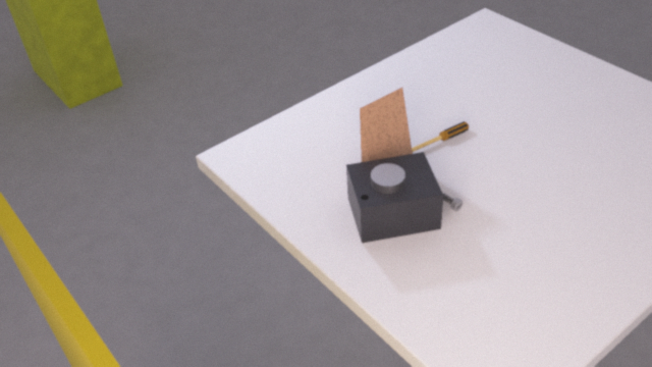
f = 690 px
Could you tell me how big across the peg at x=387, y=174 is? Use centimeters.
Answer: 5 cm.
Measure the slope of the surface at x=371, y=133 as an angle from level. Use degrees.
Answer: 77 degrees.
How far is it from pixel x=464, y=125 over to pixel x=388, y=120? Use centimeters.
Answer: 17 cm.
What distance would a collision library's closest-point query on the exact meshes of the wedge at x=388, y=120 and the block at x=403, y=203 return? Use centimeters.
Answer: 1 cm.
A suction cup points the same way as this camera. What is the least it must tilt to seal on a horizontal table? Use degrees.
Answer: 48 degrees.
